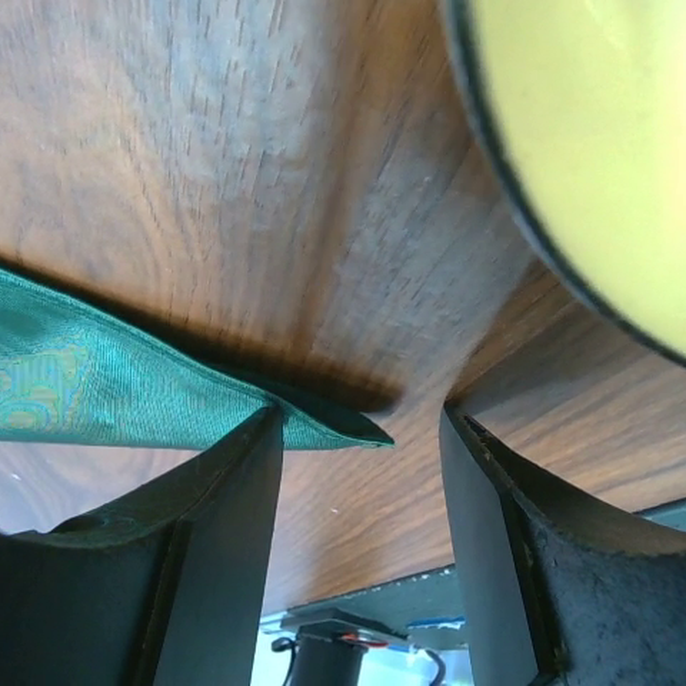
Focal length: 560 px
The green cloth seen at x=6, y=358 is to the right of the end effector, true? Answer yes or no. no
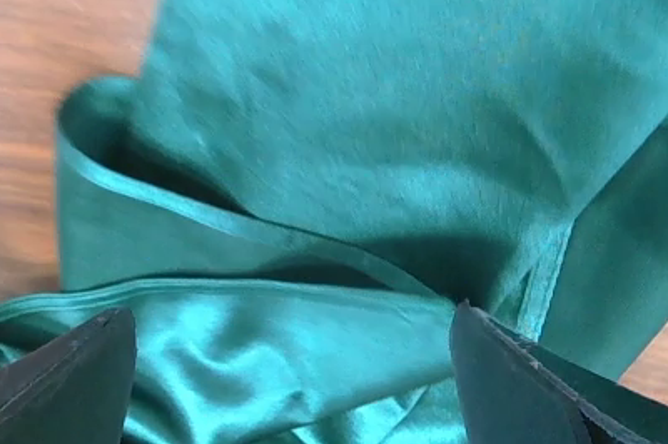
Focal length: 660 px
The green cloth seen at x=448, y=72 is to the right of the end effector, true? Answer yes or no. yes
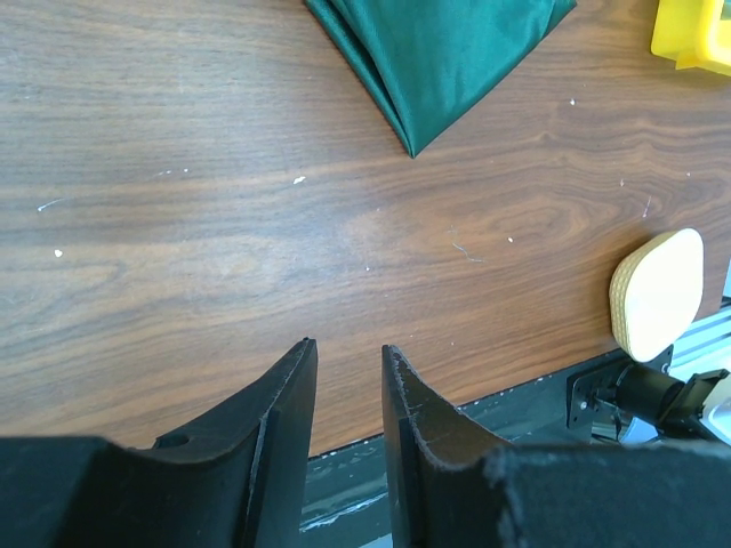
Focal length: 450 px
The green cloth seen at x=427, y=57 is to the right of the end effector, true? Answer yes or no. yes
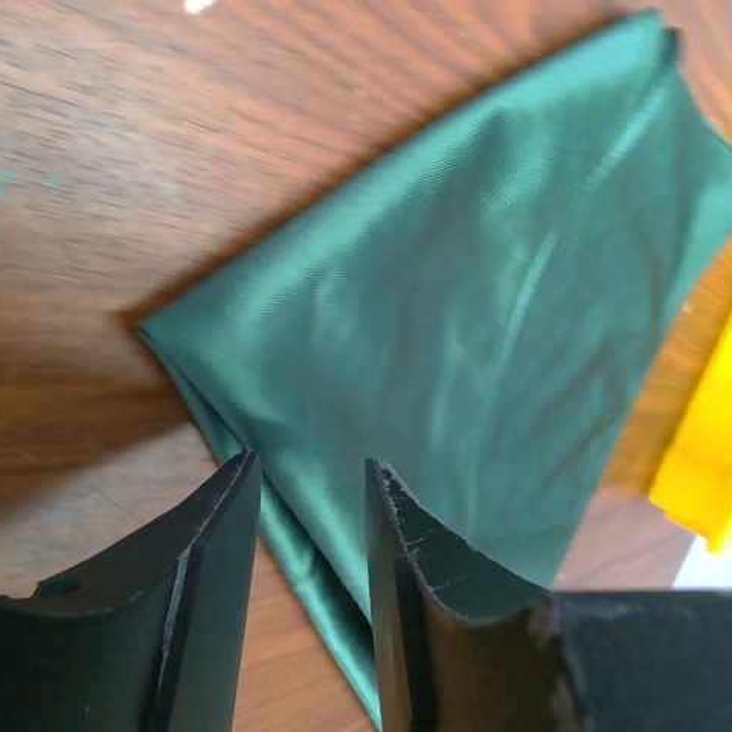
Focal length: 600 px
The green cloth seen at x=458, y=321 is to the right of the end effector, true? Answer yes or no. yes
